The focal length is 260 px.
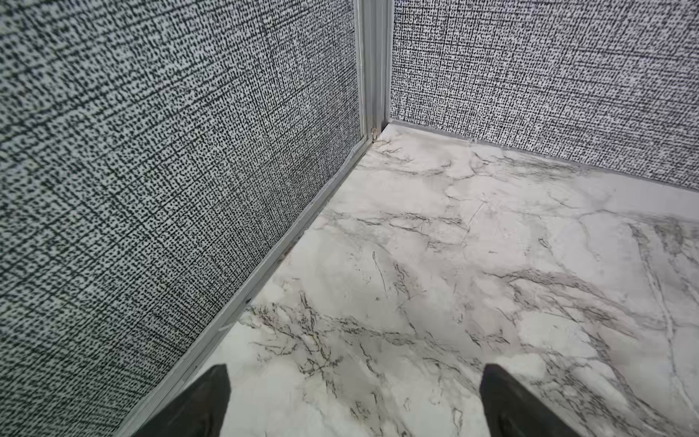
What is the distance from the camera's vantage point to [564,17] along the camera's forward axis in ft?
1.008

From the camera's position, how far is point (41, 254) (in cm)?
17.3

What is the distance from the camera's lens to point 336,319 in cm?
23.3

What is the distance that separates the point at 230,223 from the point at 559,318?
13.14 inches

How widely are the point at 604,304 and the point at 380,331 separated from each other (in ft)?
0.650

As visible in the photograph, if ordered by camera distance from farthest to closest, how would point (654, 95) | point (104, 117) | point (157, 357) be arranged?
point (654, 95) → point (157, 357) → point (104, 117)

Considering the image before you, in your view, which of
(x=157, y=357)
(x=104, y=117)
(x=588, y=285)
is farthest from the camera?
(x=157, y=357)

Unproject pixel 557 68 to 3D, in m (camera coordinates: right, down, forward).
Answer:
(0.261, -0.177, 0.333)

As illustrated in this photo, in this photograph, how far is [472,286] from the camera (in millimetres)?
244

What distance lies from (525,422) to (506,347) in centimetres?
17.0

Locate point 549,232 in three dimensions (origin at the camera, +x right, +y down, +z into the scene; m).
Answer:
(0.213, 0.015, 0.276)

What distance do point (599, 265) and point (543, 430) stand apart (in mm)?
268

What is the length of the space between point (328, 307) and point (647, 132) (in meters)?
0.437

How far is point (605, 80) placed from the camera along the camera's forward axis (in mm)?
318

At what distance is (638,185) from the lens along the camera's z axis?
1.026ft

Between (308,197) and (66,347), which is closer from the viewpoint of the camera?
(66,347)

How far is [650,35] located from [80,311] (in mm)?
591

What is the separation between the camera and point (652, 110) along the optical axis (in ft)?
1.033

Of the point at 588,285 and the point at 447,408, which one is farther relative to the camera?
the point at 588,285

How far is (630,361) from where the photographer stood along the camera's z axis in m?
0.197

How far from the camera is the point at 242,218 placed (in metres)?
0.308

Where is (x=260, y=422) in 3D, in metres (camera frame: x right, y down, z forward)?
(-0.066, 0.143, 0.189)

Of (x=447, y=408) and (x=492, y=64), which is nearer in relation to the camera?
(x=447, y=408)
